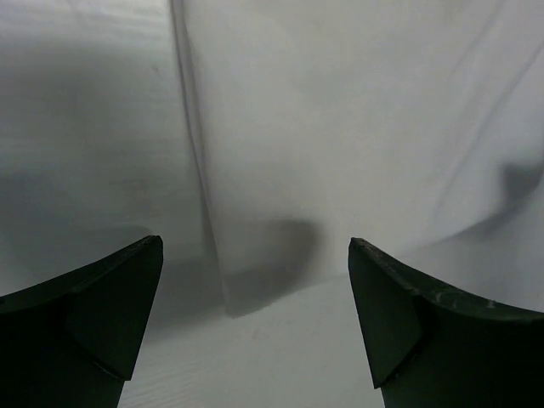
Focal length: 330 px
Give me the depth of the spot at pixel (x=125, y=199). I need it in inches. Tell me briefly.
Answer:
The spot at pixel (x=125, y=199) sits 6 in from the camera.
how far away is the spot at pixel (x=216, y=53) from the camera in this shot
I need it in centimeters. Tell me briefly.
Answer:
The spot at pixel (x=216, y=53) sits 14 cm from the camera.
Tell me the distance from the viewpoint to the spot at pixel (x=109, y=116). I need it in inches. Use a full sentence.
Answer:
The spot at pixel (x=109, y=116) is at a depth of 5 in.
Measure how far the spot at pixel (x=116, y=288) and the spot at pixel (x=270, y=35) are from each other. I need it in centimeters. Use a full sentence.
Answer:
The segment joining the spot at pixel (x=116, y=288) and the spot at pixel (x=270, y=35) has a length of 12 cm.
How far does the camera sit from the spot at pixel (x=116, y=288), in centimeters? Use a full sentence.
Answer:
Measured from the camera, the spot at pixel (x=116, y=288) is 11 cm away.
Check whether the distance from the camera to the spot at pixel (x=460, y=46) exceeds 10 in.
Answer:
no
